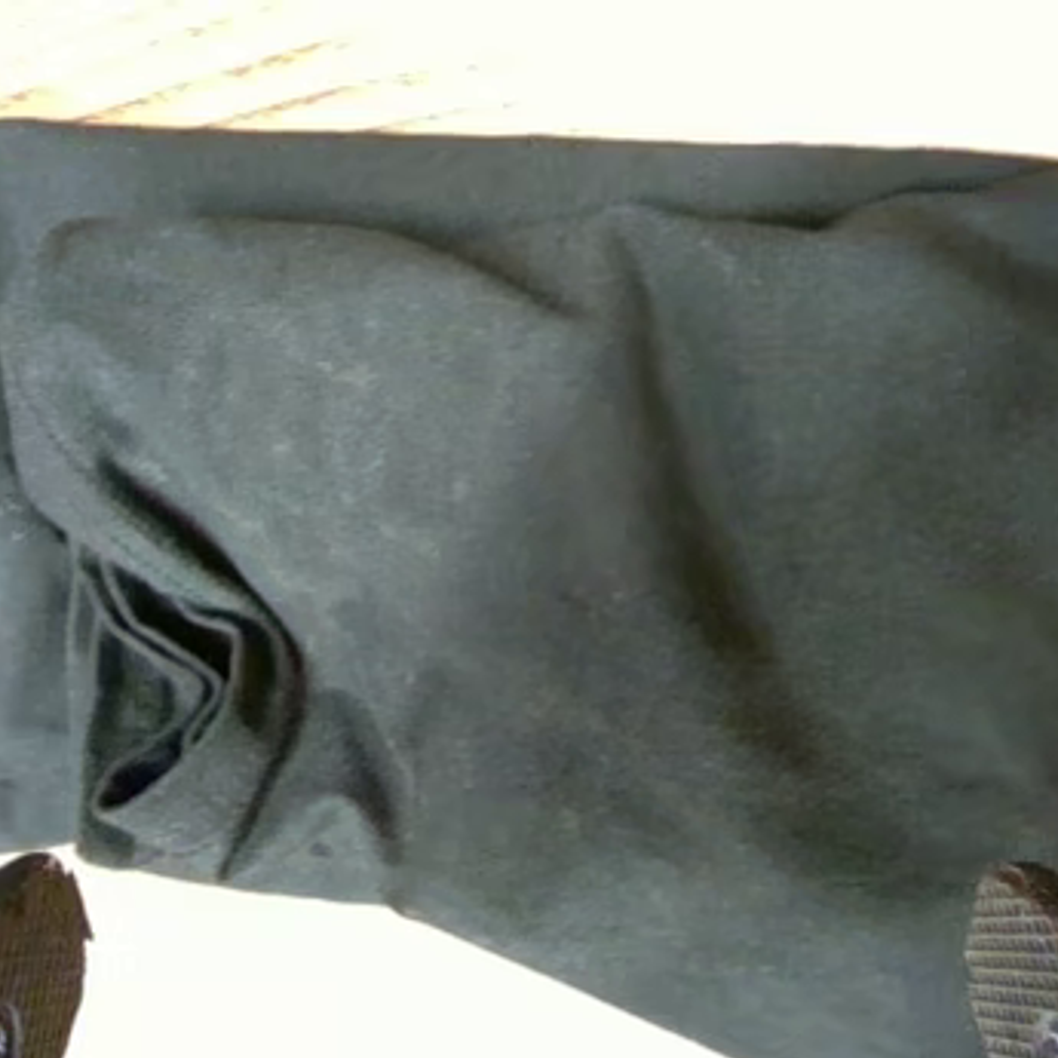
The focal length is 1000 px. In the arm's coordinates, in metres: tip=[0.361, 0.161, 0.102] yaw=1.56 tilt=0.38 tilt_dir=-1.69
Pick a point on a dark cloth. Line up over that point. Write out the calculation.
Dark cloth: pixel (489, 535)
Where the gripper would land: (733, 538)
Error right in the picture ≈ -0.045 m
Error up in the picture ≈ -0.002 m
Picture right, in the arm's axes = (cos(yaw), sin(yaw)) = (cos(1.56), sin(1.56)) = (0.011, 1.000)
Picture up, in the arm's axes = (-sin(yaw), cos(yaw)) = (-1.000, 0.011)
Move = error right × picture right + error up × picture up = -0.045 × (0.011, 1.000) + (-0.002) × (-1.000, 0.011) = (0.002, -0.045) m
Goal = tip + move = (0.361, 0.161) + (0.002, -0.045) = (0.363, 0.116) m
Length of the move = √(0.002² + (-0.045)²) = 0.045 m
Lined up already (within 0.02 m)? 0.045 ≥ 0.02, so no
